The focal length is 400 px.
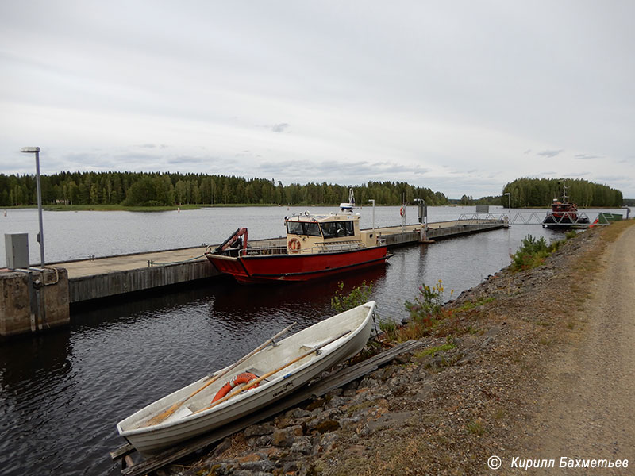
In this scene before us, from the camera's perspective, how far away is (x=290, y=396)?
8227 millimetres

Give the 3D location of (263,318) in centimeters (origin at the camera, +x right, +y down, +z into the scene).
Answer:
(-233, 345, 1714)

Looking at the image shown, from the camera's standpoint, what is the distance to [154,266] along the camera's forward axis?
2094 cm

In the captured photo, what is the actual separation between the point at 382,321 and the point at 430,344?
4.36 meters

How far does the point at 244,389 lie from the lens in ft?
24.1

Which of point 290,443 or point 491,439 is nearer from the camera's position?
point 491,439

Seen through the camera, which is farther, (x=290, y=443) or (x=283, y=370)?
(x=283, y=370)

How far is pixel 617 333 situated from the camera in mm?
8422

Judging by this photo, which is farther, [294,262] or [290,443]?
[294,262]

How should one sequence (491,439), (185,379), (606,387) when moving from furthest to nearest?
(185,379), (606,387), (491,439)

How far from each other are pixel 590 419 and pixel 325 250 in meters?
19.8

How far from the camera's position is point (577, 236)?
36438 millimetres

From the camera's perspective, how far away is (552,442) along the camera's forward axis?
4.87m

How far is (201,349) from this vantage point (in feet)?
43.9

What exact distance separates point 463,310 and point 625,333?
15.9 ft

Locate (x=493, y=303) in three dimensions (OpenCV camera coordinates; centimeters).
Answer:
(551, 205, 1254)

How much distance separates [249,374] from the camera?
809 cm

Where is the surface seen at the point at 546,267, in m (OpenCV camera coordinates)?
(10.52, 1.37, 18.39)

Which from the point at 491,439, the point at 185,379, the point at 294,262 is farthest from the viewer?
the point at 294,262

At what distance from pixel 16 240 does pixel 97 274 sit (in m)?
4.67

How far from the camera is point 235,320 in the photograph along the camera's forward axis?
17.0m

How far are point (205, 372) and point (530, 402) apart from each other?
28.2 feet

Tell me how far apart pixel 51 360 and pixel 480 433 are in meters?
12.6
